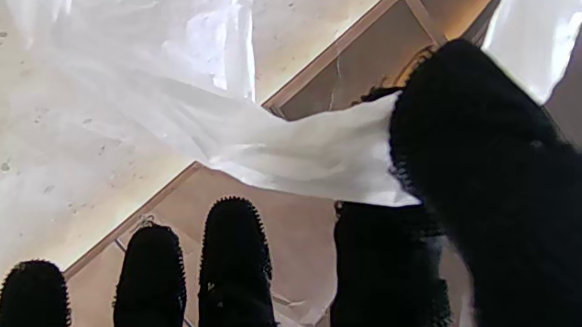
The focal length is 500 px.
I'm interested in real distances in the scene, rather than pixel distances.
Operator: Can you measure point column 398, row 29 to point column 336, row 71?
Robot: 159 millimetres or so.
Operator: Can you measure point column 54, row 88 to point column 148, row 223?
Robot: 163 millimetres or so.
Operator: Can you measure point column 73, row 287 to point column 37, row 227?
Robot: 68 millimetres or so.
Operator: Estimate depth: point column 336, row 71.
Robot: It's about 671 millimetres away.
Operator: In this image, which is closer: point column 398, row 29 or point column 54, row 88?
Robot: Point column 54, row 88 is the nearer one.
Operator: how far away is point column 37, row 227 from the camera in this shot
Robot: Depth: 466 millimetres.
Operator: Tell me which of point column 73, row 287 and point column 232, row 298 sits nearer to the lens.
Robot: Point column 232, row 298 is closer to the camera.
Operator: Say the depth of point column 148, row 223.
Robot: Its depth is about 506 millimetres.
